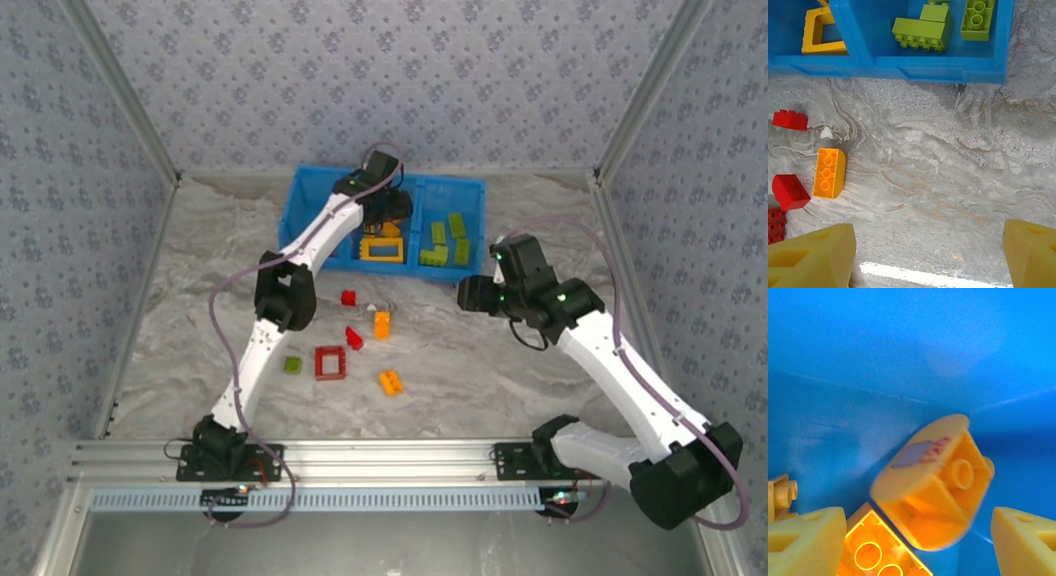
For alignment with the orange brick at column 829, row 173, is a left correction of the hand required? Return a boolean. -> true
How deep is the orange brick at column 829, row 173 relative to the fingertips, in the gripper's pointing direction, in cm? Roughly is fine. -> It's 19 centimeters.
